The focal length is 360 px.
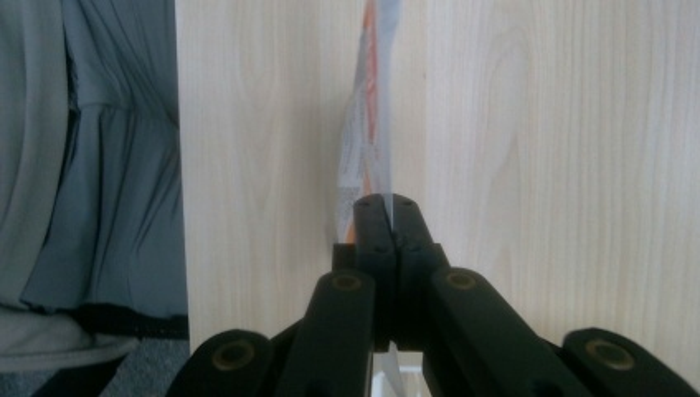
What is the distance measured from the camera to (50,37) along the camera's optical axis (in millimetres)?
294

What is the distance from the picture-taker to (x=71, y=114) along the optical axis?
1.001 ft

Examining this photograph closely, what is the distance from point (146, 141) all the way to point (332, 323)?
0.348 meters

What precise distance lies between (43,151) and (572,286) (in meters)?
0.441

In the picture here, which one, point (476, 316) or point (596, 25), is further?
point (596, 25)

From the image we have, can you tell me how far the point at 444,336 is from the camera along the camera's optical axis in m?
0.065

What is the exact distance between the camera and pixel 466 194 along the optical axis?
283mm

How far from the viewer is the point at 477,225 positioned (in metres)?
0.285

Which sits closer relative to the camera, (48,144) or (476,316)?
(476,316)

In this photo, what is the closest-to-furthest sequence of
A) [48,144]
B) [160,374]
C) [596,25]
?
1. [596,25]
2. [48,144]
3. [160,374]

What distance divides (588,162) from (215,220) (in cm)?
29.7

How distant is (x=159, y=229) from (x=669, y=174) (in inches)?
17.39

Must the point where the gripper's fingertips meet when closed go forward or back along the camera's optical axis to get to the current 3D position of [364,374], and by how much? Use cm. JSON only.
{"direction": "back", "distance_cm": 6.2}

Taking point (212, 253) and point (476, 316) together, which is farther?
point (212, 253)

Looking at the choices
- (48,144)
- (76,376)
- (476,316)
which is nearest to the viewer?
(476,316)

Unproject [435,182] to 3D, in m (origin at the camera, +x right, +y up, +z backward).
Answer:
(0.067, 0.012, -0.282)

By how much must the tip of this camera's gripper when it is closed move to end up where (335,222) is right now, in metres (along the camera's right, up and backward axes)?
(-0.019, -0.013, -0.172)

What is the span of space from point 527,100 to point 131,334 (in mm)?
513

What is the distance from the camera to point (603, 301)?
0.289m

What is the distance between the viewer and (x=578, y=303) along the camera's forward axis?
0.289 metres

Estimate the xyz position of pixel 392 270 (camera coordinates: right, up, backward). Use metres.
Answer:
(0.010, -0.016, -0.081)

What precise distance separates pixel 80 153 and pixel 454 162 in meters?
0.311

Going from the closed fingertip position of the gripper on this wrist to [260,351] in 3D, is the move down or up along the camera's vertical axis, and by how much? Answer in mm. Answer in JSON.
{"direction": "down", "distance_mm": 18}

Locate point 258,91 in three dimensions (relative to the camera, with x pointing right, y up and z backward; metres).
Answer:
(-0.070, 0.081, -0.274)

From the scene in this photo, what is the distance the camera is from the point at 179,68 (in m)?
0.273

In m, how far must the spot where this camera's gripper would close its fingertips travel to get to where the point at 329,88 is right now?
0.187

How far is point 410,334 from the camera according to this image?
82 mm
